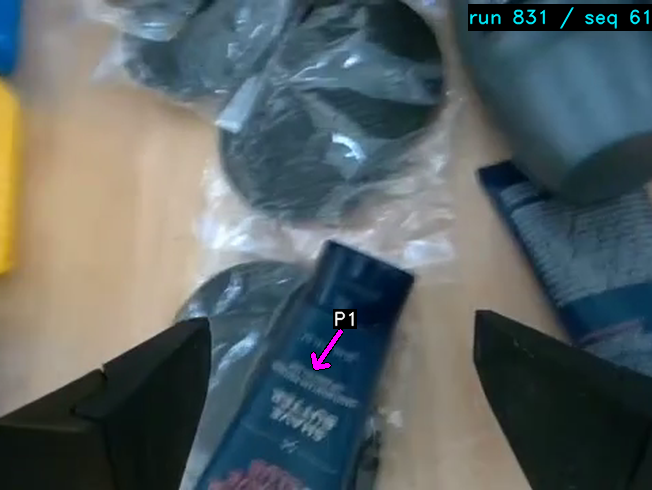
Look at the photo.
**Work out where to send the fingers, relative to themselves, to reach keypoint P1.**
left by 0.5 centimetres, then down by 2.3 centimetres, then forward by 1.6 centimetres

